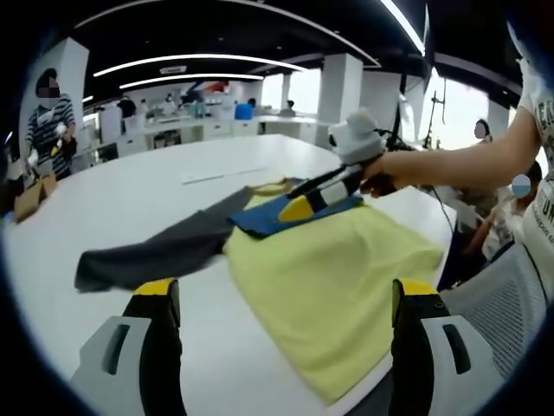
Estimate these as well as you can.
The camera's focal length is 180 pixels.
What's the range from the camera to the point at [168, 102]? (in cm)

I'd estimate 437.3 centimetres.

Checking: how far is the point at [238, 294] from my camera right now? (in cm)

Estimated at 21.4 centimetres.

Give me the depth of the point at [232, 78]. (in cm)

About 520.9 centimetres.

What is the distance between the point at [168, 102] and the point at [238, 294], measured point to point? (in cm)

652.8 centimetres

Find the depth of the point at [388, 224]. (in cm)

I'd estimate 36.5 centimetres.

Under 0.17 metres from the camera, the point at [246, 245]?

Nope

